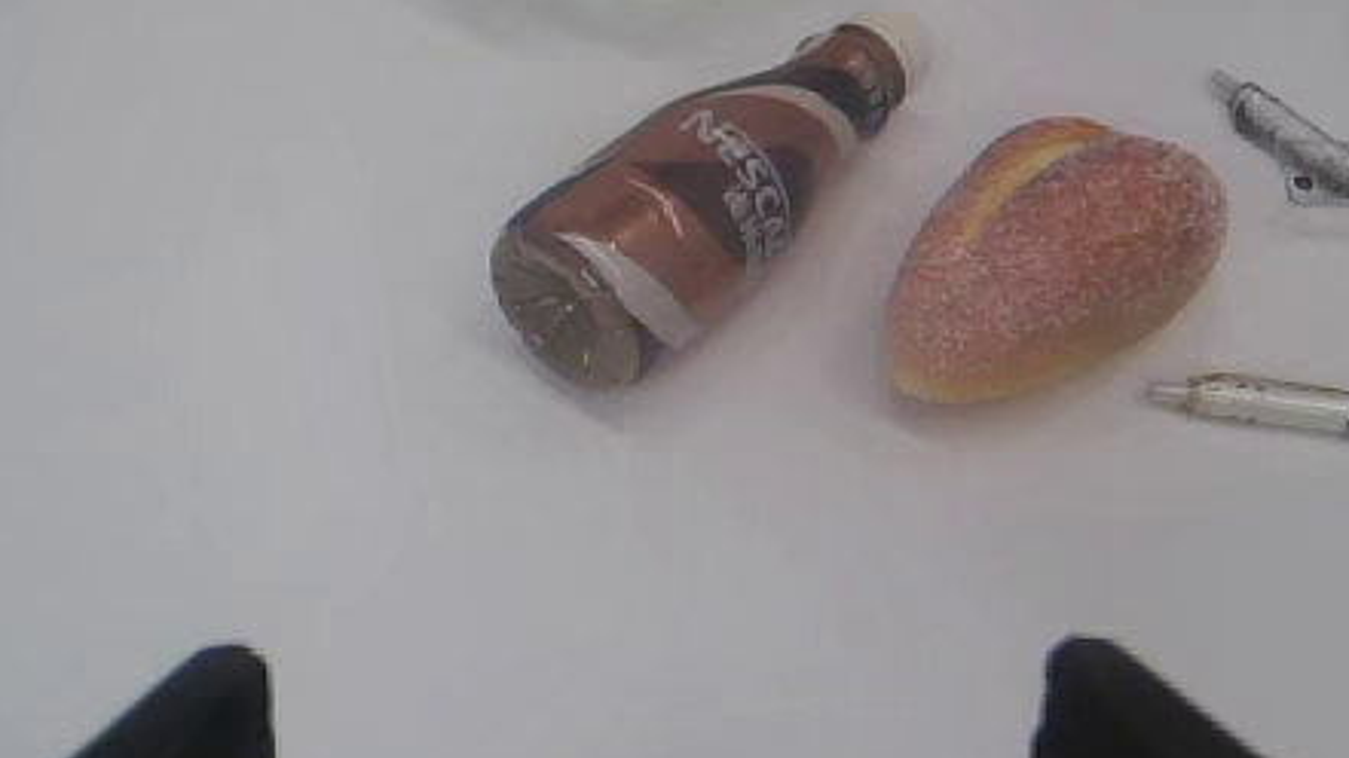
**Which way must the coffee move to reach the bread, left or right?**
right

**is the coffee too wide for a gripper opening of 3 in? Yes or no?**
no

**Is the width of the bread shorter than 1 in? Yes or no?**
no

